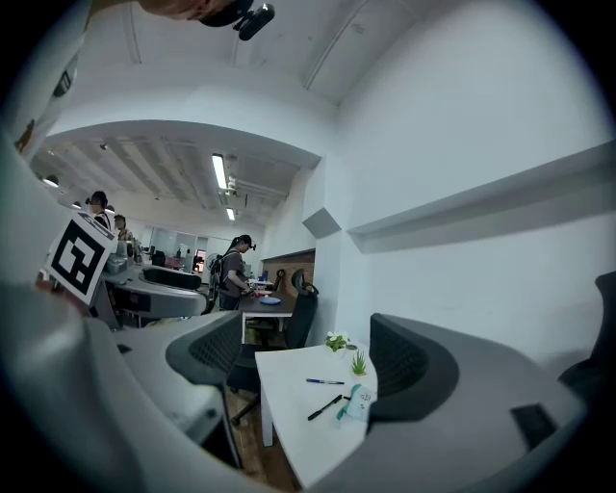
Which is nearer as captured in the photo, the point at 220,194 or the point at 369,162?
the point at 369,162

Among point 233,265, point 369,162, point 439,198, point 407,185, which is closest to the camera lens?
point 439,198

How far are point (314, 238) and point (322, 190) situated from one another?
641 millimetres

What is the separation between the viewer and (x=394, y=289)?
2.411 feet

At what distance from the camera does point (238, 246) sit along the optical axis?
1.717 m

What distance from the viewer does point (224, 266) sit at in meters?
1.428

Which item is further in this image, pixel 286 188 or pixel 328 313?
pixel 286 188

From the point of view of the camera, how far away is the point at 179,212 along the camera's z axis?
409.9cm

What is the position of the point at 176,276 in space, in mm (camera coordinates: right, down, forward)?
(-203, 52, 178)

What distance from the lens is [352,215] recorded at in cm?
94.5

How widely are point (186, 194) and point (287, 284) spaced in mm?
4756

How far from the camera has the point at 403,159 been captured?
60.2 centimetres

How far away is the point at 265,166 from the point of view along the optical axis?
2631 millimetres

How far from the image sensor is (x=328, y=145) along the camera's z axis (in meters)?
1.197

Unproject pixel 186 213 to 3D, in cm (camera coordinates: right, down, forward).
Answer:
(-424.7, -105.9, 419.0)

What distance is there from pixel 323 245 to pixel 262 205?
3.625 m

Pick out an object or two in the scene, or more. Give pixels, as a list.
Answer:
- black pen (325, 407)
- blue pen (325, 382)
- pouch (356, 403)

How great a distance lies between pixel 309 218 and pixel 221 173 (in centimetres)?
248.7
